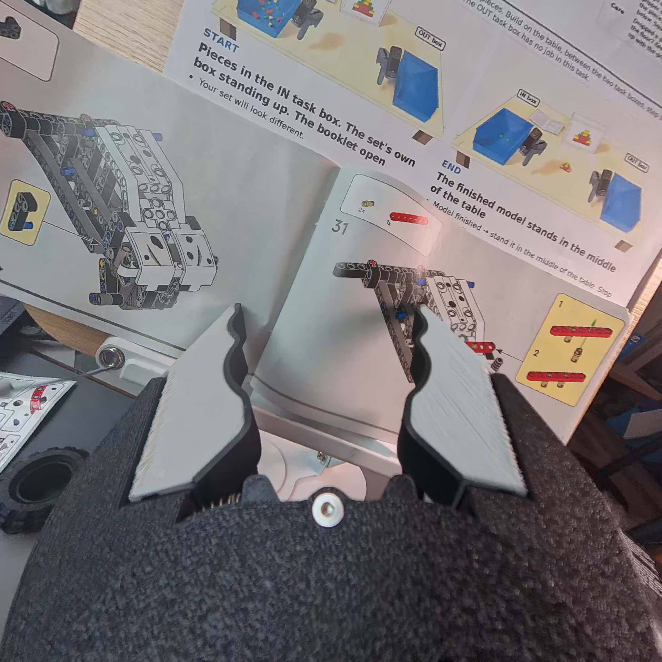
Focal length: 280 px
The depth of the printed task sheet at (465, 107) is 0.144 m.
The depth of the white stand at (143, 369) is 0.132 m.
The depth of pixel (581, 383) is 0.173 m.
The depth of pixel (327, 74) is 0.135 m.
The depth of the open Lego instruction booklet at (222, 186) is 0.133 m.
